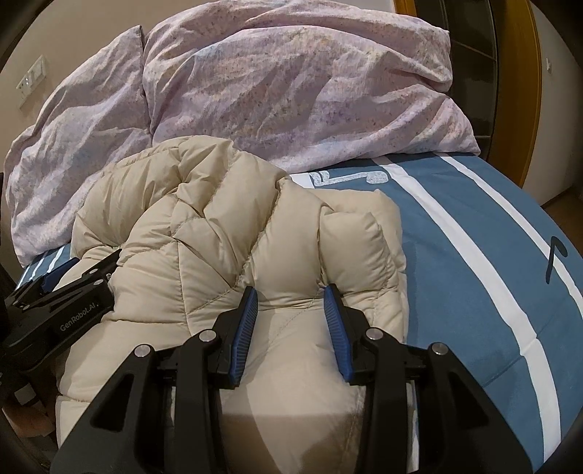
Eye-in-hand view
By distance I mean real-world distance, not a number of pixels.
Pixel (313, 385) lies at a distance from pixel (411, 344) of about 8.2 centimetres.
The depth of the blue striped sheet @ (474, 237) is 16.9 centimetres.
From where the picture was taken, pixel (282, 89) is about 24.1 centimetres away.
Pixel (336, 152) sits 28.2 centimetres from the camera.
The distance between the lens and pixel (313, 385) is 7.3 centimetres.
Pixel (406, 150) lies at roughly 29.4 centimetres from the camera.
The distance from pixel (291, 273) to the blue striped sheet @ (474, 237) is 19.1 centimetres.
